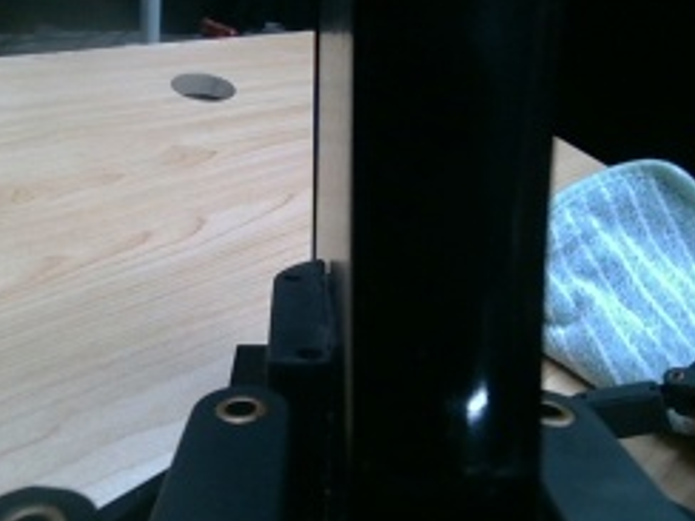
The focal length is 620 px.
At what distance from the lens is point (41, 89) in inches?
16.28

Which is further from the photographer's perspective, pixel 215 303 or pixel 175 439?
pixel 215 303

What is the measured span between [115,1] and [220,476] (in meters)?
2.21

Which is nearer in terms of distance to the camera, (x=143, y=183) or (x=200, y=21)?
(x=143, y=183)

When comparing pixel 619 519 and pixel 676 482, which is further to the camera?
pixel 676 482

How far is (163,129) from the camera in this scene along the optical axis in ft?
1.34

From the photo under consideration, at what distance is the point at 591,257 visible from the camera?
324mm

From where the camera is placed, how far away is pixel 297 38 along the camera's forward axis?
1.974ft

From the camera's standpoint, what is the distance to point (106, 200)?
0.33m

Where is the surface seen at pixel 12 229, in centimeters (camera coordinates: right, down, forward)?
(-16.9, -1.6, 29.8)

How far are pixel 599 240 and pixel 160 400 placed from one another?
0.755 feet

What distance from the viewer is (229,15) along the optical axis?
2247 millimetres

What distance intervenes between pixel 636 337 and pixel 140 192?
0.27m

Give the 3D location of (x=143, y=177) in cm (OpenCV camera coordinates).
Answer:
(-12.2, -4.9, 36.1)

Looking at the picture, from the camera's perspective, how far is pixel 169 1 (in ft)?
6.82

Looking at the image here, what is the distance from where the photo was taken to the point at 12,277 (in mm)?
273

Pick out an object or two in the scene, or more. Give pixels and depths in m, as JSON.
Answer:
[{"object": "tray", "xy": [434, 223], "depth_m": 0.053}]
